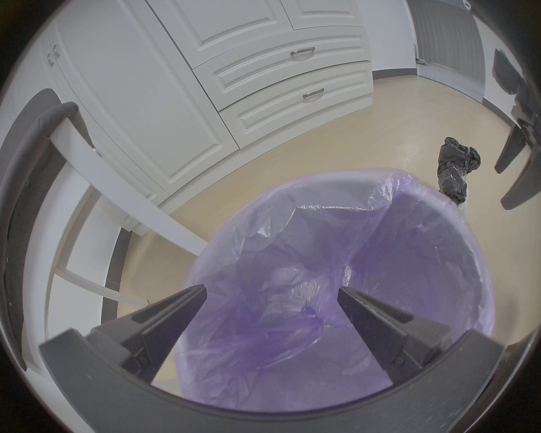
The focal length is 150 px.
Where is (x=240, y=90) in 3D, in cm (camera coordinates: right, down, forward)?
(-10.7, -45.9, 41.9)

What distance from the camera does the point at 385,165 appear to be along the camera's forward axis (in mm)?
372

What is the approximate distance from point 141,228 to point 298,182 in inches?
37.75

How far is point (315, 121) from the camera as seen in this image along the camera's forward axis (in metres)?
0.609

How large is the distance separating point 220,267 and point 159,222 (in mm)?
100

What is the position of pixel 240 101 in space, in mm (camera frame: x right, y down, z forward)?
(-111, -434, 450)

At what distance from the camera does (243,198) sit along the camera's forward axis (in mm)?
531

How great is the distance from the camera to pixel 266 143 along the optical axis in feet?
2.055

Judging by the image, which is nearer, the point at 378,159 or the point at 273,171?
the point at 378,159

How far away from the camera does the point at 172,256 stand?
1.663ft

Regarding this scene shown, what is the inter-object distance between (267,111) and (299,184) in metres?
0.561

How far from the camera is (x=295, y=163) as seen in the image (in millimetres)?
532

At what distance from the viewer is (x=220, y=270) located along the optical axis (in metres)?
0.115

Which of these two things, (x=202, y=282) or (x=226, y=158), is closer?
(x=202, y=282)

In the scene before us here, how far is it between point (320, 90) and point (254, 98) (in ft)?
0.958

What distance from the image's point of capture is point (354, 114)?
0.604 m

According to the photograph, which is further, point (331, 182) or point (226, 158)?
point (226, 158)

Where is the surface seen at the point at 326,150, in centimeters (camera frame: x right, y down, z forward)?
(22.1, -26.0, 51.4)

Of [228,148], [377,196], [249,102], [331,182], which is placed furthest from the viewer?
[228,148]

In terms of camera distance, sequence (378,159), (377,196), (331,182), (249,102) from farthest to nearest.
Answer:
(249,102) → (378,159) → (331,182) → (377,196)

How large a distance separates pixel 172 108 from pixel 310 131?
598 millimetres

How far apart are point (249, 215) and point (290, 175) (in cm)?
42.1

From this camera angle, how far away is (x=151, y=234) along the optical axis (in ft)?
2.236
